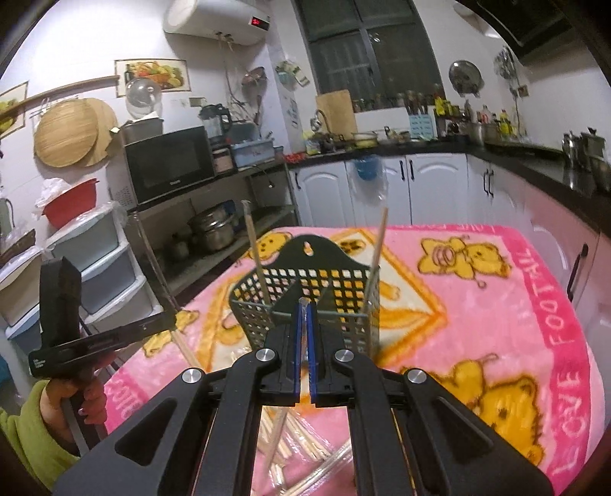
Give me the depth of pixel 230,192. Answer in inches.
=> It's about 65.2 inches away.
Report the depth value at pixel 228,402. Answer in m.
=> Close to 0.054 metres.
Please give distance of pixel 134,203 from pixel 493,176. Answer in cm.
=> Just about 151.7 centimetres.
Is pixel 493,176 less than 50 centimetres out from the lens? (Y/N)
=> N
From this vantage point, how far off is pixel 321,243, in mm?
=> The camera is 279 millimetres from pixel 321,243.
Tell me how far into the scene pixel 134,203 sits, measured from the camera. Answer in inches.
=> 30.0 inches, roughly.
